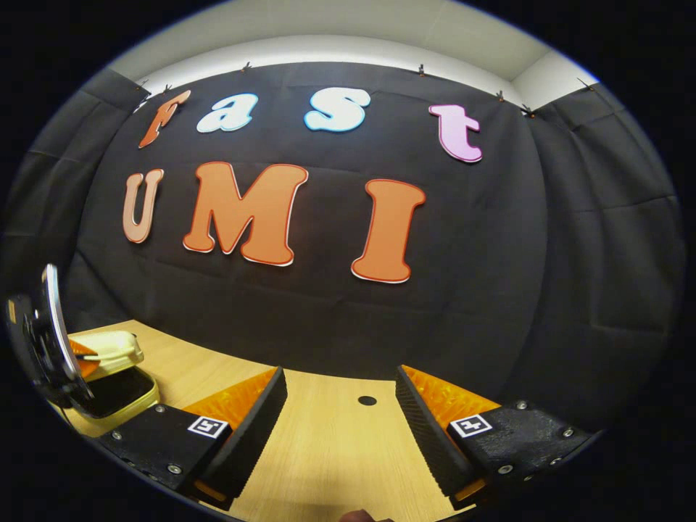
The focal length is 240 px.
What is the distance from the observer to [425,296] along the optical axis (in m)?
0.63

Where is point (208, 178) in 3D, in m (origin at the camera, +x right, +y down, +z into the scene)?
(-0.450, -0.309, 0.616)

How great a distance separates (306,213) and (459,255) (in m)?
0.46

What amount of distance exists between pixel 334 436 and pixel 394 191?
727 mm

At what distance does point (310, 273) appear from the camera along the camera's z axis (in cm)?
63.1

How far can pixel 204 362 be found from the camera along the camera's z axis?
0.58 m

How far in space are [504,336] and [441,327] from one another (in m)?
0.25

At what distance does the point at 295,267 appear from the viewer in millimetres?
630

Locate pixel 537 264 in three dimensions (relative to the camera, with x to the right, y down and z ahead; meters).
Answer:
(0.649, 0.006, 0.600)

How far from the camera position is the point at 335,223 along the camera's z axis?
0.62 metres

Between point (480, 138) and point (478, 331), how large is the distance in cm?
72.9

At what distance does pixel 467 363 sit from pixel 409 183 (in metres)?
0.67

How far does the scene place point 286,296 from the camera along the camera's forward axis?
25.09 inches

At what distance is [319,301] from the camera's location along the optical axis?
0.64 m

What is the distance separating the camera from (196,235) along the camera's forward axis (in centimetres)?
62.5

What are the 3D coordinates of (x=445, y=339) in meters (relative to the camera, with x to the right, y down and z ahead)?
(0.303, 0.272, 0.636)

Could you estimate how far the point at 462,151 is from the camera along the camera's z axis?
0.59 metres

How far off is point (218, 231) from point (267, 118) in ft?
1.51
